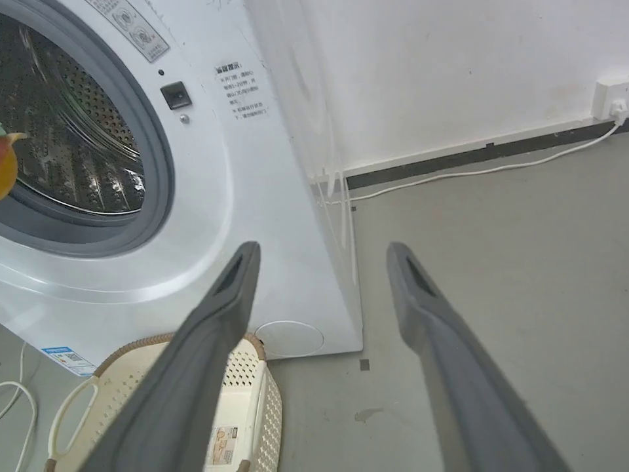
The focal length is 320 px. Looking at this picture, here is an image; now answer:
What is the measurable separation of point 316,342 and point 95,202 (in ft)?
1.384

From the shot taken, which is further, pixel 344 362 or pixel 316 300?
pixel 344 362

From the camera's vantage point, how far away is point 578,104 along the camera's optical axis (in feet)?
2.506

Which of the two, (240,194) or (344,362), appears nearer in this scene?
(240,194)

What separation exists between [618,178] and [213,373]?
96.6cm

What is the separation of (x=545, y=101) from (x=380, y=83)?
1.340 ft

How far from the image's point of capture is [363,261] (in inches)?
29.35

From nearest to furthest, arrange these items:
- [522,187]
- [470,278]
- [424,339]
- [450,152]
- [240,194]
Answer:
[424,339], [240,194], [470,278], [522,187], [450,152]

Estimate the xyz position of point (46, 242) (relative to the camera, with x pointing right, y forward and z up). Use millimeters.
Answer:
(-371, 434, -9)

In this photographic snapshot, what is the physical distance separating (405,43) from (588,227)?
54.6 cm

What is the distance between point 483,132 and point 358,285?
1.728ft

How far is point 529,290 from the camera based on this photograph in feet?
1.890

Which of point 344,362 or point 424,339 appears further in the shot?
point 344,362

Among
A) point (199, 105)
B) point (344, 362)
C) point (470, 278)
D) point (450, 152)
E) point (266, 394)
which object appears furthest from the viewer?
point (450, 152)

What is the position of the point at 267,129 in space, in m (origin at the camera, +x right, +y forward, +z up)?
(-0.043, 0.294, 0.098)

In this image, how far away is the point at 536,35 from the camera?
67.6cm

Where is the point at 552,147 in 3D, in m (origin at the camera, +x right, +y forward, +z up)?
(0.627, 0.830, 0.235)

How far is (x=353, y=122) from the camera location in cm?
83.1

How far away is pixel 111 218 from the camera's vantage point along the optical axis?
497mm

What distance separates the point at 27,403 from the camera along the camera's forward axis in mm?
691

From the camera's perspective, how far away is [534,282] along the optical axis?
0.585m

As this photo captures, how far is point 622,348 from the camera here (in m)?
0.465

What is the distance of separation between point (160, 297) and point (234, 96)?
323 mm
